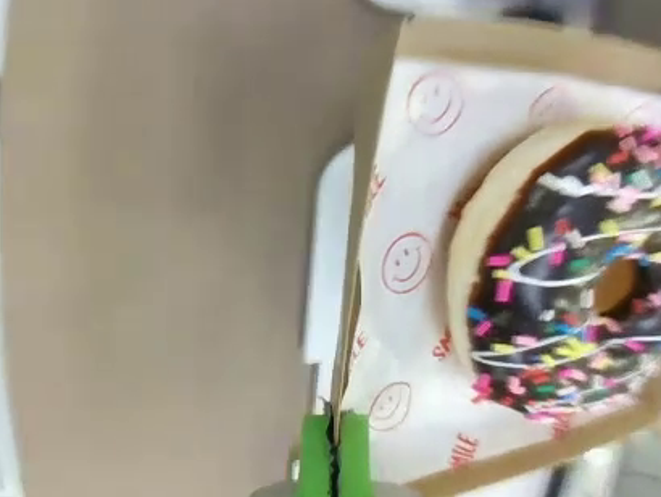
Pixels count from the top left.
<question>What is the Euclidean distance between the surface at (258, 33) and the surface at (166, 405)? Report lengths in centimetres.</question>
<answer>Somewhere around 31.5 cm.</answer>
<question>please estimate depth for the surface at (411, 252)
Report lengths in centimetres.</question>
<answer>16.2 cm.</answer>
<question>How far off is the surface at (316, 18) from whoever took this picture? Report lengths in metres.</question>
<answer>Estimated at 0.434 m.</answer>
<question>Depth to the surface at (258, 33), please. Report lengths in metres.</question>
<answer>Looks like 0.425 m.</answer>
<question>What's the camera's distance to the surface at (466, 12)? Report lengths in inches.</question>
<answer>Looks like 17.4 in.</answer>
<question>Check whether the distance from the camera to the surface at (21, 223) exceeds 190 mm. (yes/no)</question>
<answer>yes</answer>
